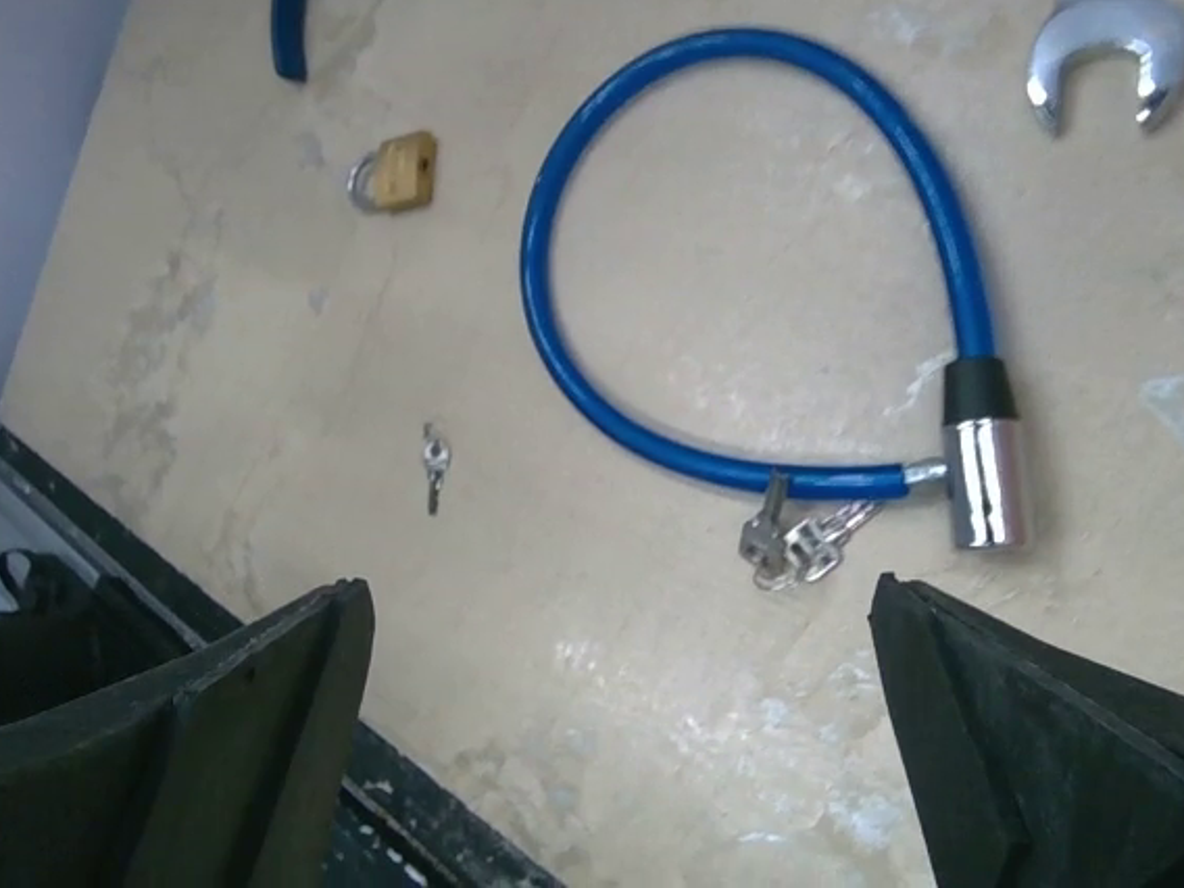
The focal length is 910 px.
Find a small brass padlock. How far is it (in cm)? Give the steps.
Position in the image: (395, 169)
Opposite edges: (392, 138), (392, 211)
Span in the image = 211 − 138 = 73 px
True span ≈ 3.8 cm
Depth = focal length × true span / span in the image = 910 × 3.8 / 73 = 47.4 cm
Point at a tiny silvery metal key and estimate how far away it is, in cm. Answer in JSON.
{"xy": [438, 455], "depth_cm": 42.7}
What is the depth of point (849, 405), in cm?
32.4
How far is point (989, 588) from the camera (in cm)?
28.9
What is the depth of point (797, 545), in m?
0.33
